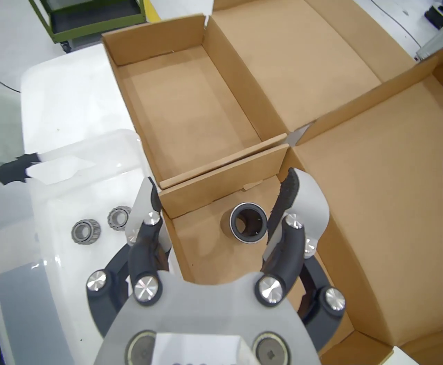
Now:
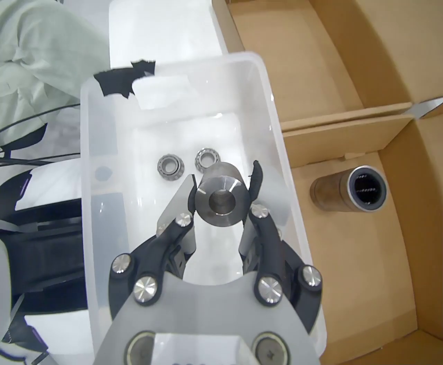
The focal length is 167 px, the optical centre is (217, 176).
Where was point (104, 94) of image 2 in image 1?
[4, 184]
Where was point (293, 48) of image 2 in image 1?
[191, 97]
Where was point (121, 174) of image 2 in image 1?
[41, 246]
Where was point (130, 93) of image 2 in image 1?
[27, 178]
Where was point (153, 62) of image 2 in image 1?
[35, 153]
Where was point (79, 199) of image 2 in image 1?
[24, 267]
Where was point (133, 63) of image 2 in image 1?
[17, 157]
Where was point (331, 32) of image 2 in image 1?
[223, 76]
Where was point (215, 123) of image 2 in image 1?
[126, 180]
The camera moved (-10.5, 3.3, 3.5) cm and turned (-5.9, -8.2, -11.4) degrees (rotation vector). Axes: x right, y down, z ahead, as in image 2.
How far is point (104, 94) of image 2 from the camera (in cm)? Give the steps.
In image 1: (4, 184)
Lens distortion: too large to triangulate
Estimated depth: about 18.5 cm
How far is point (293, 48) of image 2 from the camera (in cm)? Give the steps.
In image 1: (191, 97)
Lens distortion: too large to triangulate
Estimated depth: about 28.1 cm
